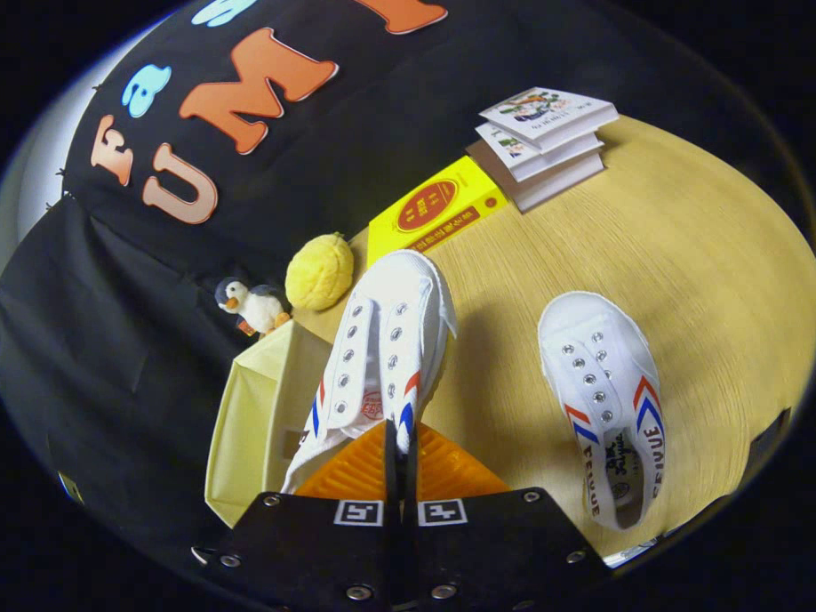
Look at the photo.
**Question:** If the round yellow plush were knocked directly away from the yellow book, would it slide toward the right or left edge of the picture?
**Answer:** Left.

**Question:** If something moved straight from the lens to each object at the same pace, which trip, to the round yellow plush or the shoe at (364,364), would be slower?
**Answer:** The round yellow plush.

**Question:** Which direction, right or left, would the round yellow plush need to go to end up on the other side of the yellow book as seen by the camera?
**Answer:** Right.

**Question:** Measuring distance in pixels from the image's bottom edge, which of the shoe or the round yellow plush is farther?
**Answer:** The round yellow plush.

